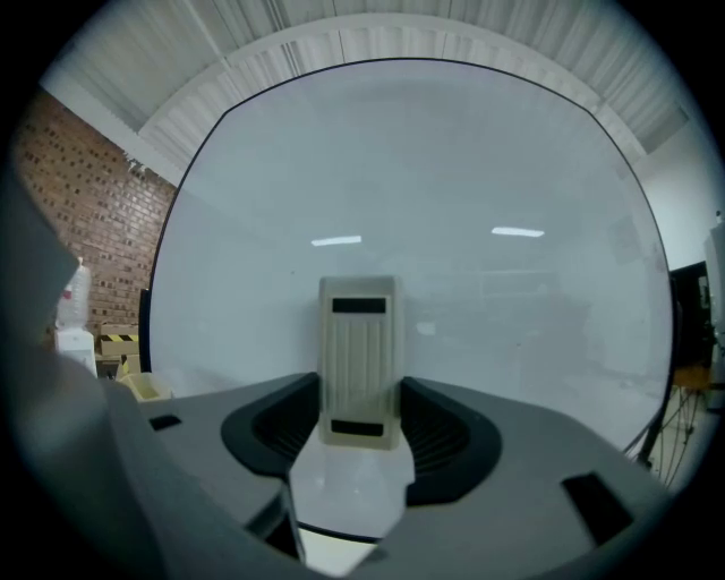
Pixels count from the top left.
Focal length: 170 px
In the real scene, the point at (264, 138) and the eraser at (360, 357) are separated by 340 mm, point to point.
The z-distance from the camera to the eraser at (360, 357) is 88 mm.
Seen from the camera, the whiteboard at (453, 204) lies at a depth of 143 mm.
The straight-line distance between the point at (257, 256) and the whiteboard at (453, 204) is 203 mm.
